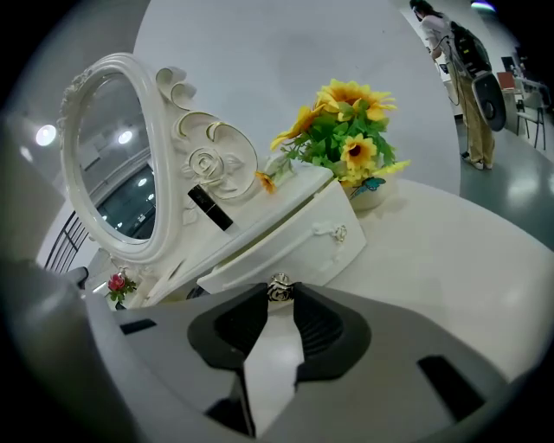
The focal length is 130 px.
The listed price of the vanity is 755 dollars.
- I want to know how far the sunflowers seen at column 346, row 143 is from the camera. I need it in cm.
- Close to 9.0 centimeters.
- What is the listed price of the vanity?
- The listed price of the vanity is 755 dollars.
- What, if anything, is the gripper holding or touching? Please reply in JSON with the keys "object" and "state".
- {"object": "decorative drawer knob", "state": "between or directly at the gripper tips; firm contact cannot be confirmed"}
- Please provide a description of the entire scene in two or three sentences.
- A white vanity with an ornate oval mirror and a small drawer stands on a pale surface, with yellow artificial-looking flowers beside it and a small black object resting on top. The jaws of a gripper extend from the bottom of the view toward the drawer. In the background, a person wearing a dark backpack stands in a bright indoor space with a few chairs.
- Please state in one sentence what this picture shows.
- The picture shows a gripper positioned at the decorative knob of a white vanity drawer, with an oval mirror and yellow flowers nearby.
